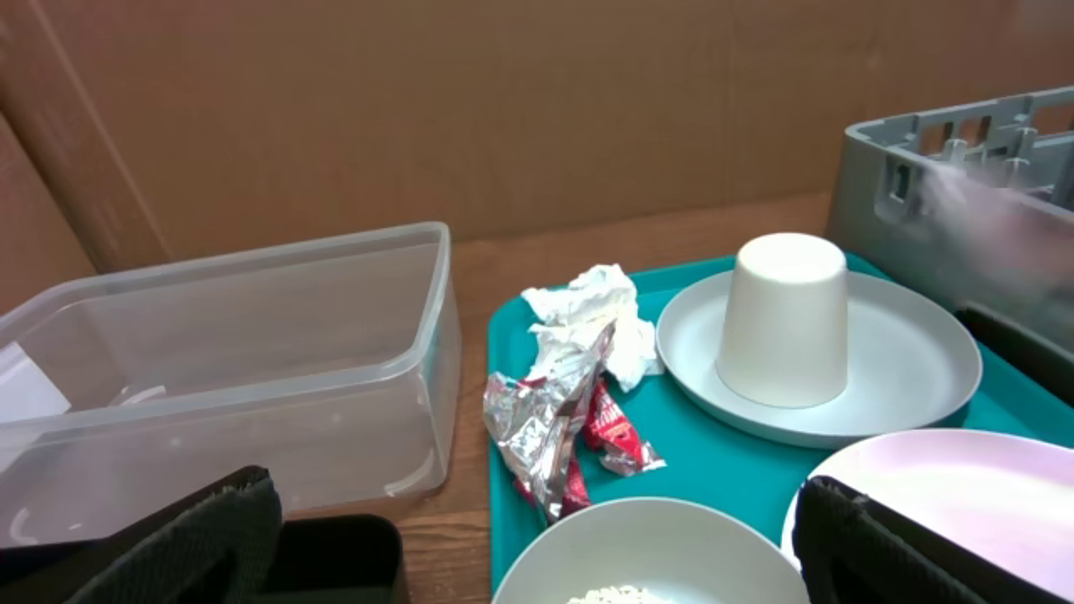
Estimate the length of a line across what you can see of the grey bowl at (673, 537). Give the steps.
True span ≈ 9.5 cm
Edge pixels: (526, 550), (779, 550)
Apparent span = 779 − 526 = 253 px
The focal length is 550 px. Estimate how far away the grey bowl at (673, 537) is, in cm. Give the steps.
Distance from the camera = focal length × true span ÷ apparent span = 550 × 9.5 ÷ 253 = 20.7 cm
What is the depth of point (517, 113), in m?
0.563
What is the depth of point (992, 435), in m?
0.256
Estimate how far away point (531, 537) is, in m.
0.267
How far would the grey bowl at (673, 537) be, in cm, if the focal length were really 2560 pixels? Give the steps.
Distance from the camera = focal length × true span ÷ apparent span = 2560 × 9.5 ÷ 253 = 96.1 cm
